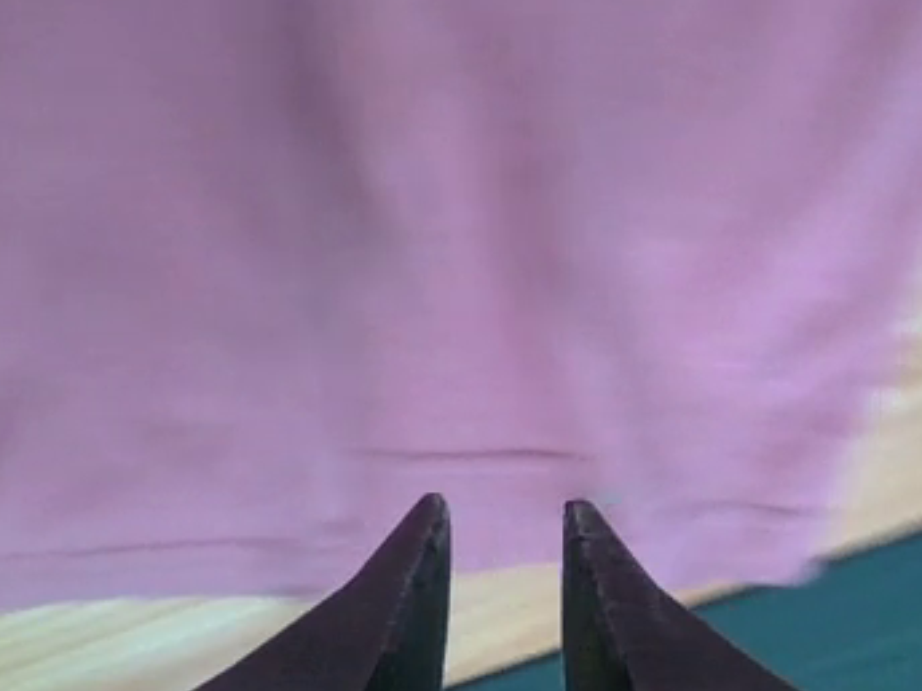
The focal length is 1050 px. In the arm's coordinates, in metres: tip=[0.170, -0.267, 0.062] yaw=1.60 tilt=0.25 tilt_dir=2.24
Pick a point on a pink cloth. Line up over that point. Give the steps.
Pink cloth: at (199, 148)
Going straight down, the gripper lands at: (444, 300)
Gap right in the image: about -0.037 m
Gap up in the image: about 0.035 m
Image right, in the arm's axes = (cos(yaw), sin(yaw)) = (cos(1.60), sin(1.60)) = (-0.029, 1.000)
Image up, in the arm's axes = (-sin(yaw), cos(yaw)) = (-1.000, -0.029)
Move = gap right * image right + gap up * image up = -0.037 * (-0.029, 1.000) + 0.035 * (-1.000, -0.029) = (-0.034, -0.038) m
Goal = tip + move = (0.170, -0.267) + (-0.034, -0.038) = (0.136, -0.305) m
Length of the move = sqrt((-0.034)^2 + (-0.038)^2) = 0.051 m
Lined up before the move (within 0.02 m)? 0.051 >= 0.02, so no
